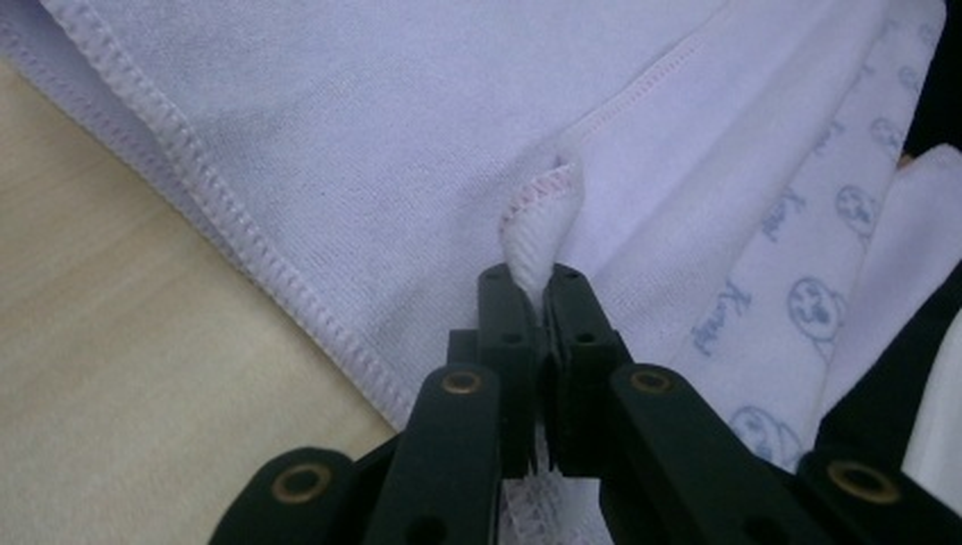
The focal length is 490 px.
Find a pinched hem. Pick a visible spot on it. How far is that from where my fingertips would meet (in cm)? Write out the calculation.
Where the fingertips would meet: at (523, 305), depth ~ 11.4 cm
Pinched hem: at (543, 223), depth ~ 12.2 cm
Forward = object depth - fingertip depth = 12.2 - 11.4 = 0.8 cm
Right of the fingertips ~ 0.6 cm
Down from the fingertips ~ -2.0 cm
Distance = sqrt(forward**2 + right**2 + down**2) = sqrt(0.8**2 + 0.6**2 + (-2.0)**2) = 2.2 cm
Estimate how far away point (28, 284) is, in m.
0.112
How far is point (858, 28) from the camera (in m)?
0.242
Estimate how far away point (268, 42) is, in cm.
13.4
